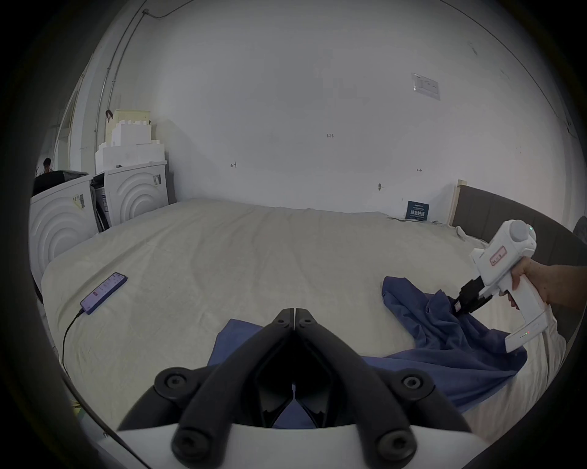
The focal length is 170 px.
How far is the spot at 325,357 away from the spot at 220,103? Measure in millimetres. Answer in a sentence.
The 3D distance between the spot at 325,357 and the spot at 220,103 comes to 1427 mm.

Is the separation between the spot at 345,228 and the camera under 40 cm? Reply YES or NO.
NO

